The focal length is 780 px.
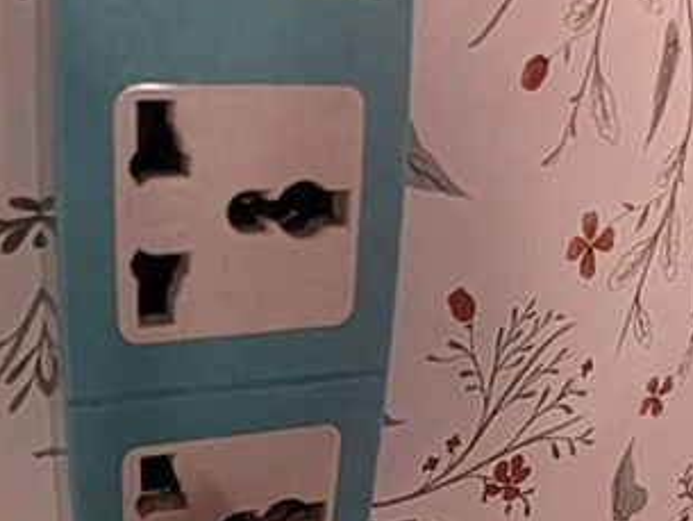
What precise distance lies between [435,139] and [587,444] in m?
0.093

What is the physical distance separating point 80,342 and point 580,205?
0.114m

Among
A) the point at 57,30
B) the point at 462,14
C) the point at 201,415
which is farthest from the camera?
the point at 462,14

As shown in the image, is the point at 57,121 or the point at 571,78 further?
the point at 571,78

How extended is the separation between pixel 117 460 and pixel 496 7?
10.7cm

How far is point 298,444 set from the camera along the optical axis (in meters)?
0.114

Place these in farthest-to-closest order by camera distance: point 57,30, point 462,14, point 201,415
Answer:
point 462,14, point 201,415, point 57,30

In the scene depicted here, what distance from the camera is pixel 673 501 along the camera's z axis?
21.6cm

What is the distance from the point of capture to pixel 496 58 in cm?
14.8

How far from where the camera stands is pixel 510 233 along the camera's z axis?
160 mm

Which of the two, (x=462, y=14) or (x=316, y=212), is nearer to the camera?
(x=316, y=212)

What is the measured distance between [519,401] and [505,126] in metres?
0.062

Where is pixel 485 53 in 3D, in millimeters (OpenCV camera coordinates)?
(28, -40, 146)

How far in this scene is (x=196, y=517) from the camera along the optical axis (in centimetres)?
11.0

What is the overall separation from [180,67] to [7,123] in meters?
0.038

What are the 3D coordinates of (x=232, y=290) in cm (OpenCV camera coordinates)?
(-1.5, 0.4, 10.3)

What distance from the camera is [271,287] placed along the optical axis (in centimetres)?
10.5

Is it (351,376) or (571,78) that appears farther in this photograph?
(571,78)

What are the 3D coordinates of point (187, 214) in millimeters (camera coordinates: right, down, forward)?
(-20, -6, 98)

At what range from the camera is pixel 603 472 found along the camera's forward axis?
195 millimetres

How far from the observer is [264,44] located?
96 mm

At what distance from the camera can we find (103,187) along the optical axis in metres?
0.092
